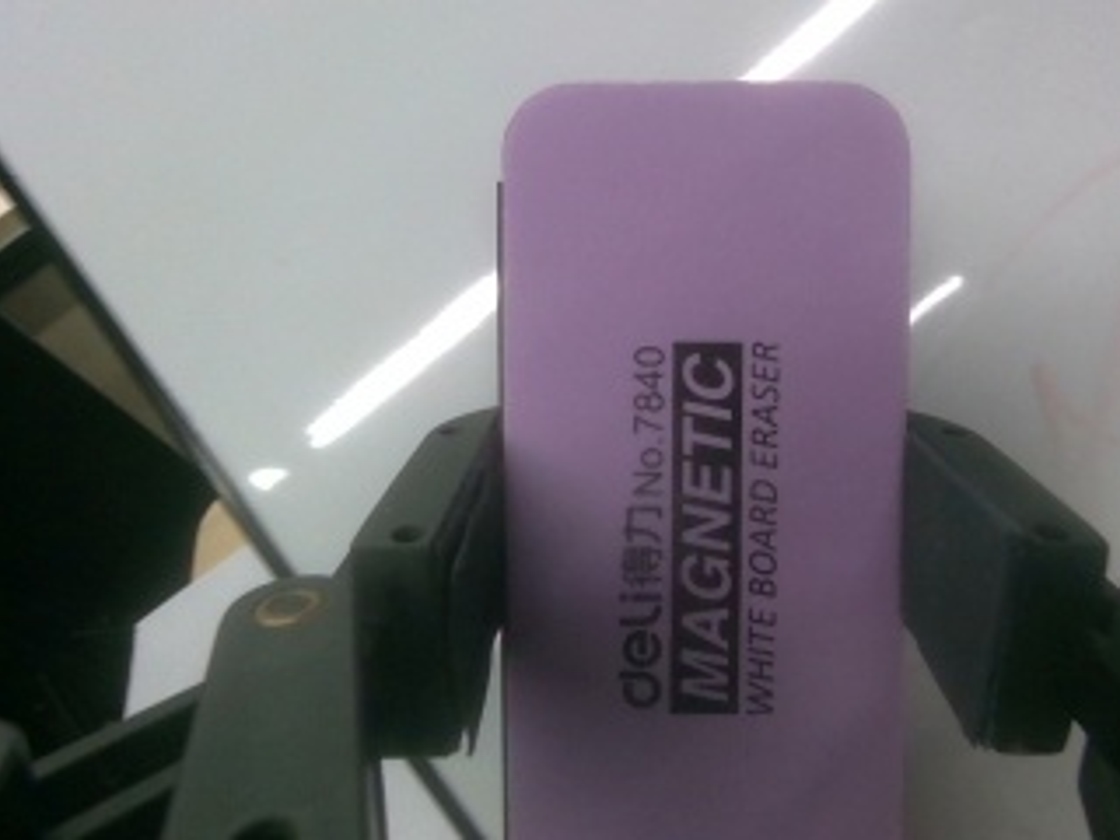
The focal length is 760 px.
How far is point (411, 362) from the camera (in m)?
0.122
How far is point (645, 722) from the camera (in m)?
0.085
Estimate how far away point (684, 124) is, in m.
0.084
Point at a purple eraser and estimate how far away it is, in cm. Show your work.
Location: (701, 306)
Edge pixels: (505, 462), (897, 462)
Apparent span = 897 - 505 = 392 px
True span ≈ 4.4 cm
Depth = focal length · true span / apparent span = 760 · 4.4 / 392 = 8.5 cm
